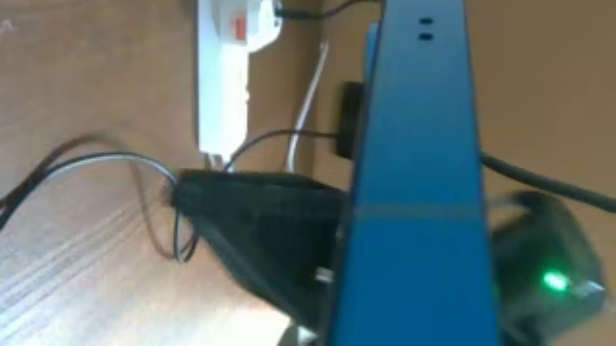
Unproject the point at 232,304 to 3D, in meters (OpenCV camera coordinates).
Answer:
(-0.081, 0.149, 0.743)

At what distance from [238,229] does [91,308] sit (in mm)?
227

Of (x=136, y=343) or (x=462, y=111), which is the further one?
(x=136, y=343)

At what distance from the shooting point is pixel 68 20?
399 mm

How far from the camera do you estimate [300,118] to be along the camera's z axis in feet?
2.934

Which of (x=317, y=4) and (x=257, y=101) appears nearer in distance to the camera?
(x=257, y=101)

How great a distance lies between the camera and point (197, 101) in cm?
58.1

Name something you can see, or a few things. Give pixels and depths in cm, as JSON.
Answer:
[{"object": "white adapter", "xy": [261, 16], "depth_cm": 53.0}, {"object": "phone", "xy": [412, 261], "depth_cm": 7.9}]

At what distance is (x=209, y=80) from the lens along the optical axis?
22.50 inches

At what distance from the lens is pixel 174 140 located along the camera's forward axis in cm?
54.8

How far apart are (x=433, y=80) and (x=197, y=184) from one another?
19.9 cm

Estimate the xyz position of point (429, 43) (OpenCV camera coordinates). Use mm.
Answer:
(24, -25, 121)

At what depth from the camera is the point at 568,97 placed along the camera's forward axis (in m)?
0.847

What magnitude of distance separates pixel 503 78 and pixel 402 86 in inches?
32.09

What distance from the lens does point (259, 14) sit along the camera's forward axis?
0.526 m

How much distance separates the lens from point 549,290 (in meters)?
0.319

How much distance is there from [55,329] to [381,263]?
400mm

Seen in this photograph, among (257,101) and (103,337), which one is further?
(257,101)
